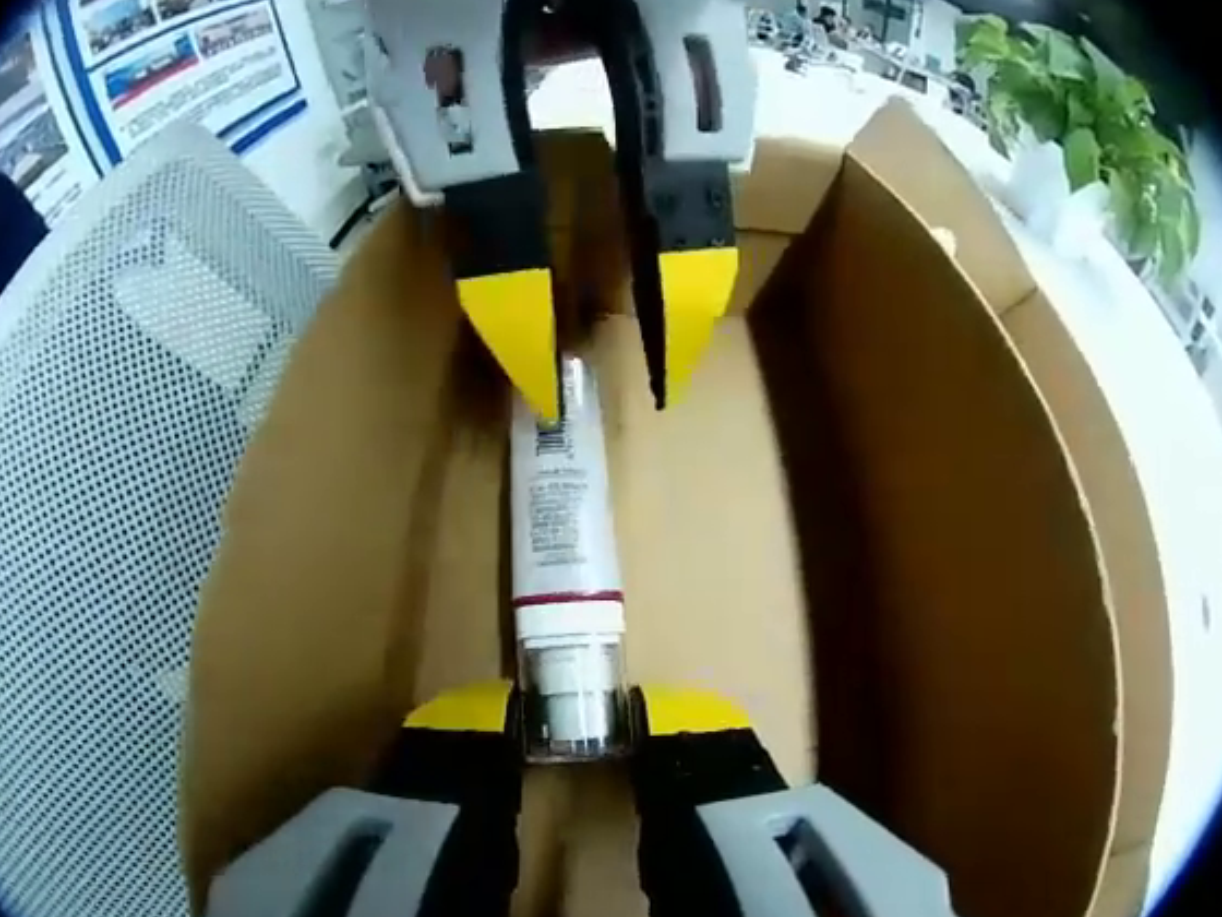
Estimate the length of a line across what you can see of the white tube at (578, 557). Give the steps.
True size ≈ 2.8 cm
Edge pixels: (514, 562), (617, 555)
Size in the image = √((617 − 514)² + (562 − 555)²) = 103 px
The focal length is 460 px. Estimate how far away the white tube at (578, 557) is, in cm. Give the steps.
Depth = focal length × true size ÷ size in the image = 460 × 2.8 ÷ 103 = 12.5 cm
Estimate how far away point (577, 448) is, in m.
0.135
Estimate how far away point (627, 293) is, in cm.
18.3
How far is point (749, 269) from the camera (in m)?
0.166
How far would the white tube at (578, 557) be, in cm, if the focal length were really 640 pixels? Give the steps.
Depth = focal length × true size ÷ size in the image = 640 × 2.8 ÷ 103 = 17.4 cm
